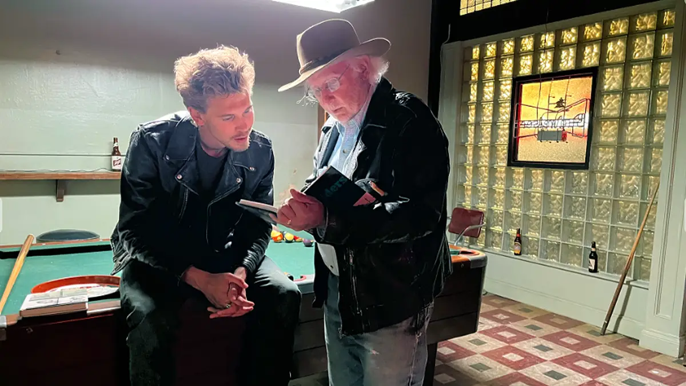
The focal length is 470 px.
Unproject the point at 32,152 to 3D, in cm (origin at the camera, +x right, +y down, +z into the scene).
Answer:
(-232, -30, 354)

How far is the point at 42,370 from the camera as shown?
55.3 inches

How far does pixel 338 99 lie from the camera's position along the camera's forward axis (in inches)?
52.0

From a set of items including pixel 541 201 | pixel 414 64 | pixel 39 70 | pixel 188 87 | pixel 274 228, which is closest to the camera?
pixel 188 87

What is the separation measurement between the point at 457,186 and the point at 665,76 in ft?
6.60

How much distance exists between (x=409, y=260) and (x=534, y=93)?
3.45m

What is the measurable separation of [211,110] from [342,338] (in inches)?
32.1

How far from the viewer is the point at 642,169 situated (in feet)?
11.6

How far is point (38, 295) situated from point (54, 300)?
0.09 metres

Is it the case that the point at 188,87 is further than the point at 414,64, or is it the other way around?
the point at 414,64

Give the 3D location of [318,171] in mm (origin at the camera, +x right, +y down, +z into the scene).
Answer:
(-78, -68, 1479)

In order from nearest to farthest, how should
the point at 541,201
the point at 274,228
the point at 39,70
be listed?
1. the point at 274,228
2. the point at 39,70
3. the point at 541,201

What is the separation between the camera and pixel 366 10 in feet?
15.4

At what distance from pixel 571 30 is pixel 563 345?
2493mm

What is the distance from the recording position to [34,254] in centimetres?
227

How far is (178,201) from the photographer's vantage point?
4.98 feet

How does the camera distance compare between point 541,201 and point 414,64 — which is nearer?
point 541,201

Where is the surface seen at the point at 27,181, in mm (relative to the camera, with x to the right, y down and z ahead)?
(-2343, -85, 3525)

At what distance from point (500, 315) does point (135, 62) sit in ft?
12.0

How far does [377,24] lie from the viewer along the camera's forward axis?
4.76m

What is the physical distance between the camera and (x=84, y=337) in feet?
4.75

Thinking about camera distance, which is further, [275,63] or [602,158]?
[275,63]

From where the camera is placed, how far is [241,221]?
5.40 feet
